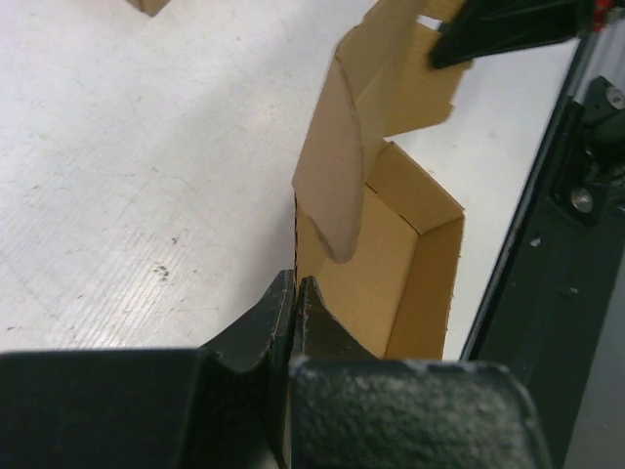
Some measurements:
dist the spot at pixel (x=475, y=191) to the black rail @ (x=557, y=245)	11.7 cm
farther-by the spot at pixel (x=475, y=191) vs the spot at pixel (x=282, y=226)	7.1 cm
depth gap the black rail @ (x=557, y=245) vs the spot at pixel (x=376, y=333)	10.5 cm
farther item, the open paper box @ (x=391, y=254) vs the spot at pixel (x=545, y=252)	the spot at pixel (x=545, y=252)
